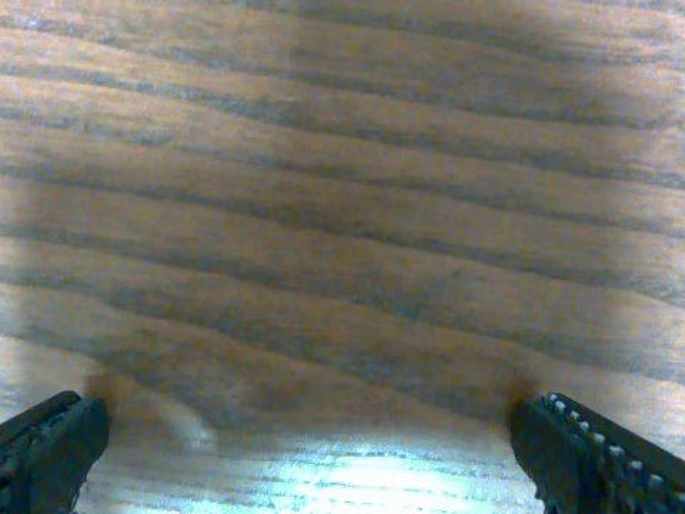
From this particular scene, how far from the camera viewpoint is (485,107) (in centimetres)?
9.4

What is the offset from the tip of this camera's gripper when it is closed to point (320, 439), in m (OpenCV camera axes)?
(0.003, 0.005, 0.004)

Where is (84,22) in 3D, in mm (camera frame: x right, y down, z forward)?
(-51, -47, 88)

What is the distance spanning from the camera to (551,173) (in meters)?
0.096

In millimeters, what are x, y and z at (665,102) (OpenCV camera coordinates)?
(64, -31, 96)

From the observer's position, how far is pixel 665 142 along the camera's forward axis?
0.319ft

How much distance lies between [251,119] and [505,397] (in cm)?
7.8

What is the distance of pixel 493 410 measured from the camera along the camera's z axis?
10.1 centimetres

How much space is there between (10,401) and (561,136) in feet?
0.419

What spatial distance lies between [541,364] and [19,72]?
123mm

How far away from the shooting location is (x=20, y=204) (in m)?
0.090

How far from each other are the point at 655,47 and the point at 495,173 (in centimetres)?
4.0

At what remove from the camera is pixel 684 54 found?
0.314 ft

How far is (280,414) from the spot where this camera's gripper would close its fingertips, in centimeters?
0.7

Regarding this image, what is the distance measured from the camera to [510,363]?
100mm

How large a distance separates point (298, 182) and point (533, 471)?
72 mm

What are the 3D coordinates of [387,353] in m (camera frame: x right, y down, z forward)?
(0.009, 0.020, 0.098)

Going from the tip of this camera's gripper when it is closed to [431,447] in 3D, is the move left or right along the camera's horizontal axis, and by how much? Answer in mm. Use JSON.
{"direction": "right", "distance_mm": 26}

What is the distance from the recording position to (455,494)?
0.102 meters

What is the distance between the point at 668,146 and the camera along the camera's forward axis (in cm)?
9.7

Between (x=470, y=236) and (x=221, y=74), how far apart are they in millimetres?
60
